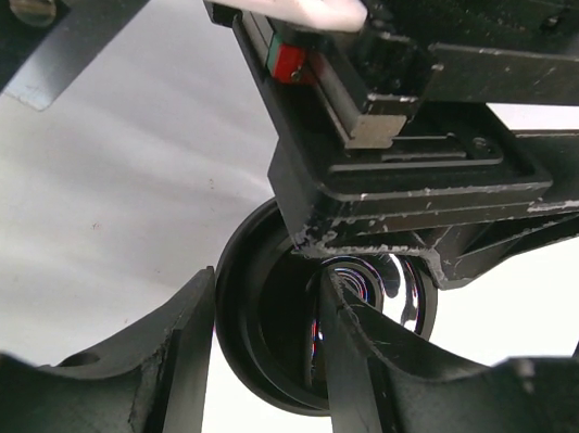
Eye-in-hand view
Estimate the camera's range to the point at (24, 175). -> 207mm, roughly.
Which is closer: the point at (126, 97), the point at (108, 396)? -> The closer one is the point at (108, 396).
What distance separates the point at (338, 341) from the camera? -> It's 109mm away.
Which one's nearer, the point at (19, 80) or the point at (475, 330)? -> The point at (19, 80) is the nearer one.
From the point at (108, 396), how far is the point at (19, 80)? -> About 55mm, straight-line.
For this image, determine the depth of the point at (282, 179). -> Roughly 90mm from the viewpoint.
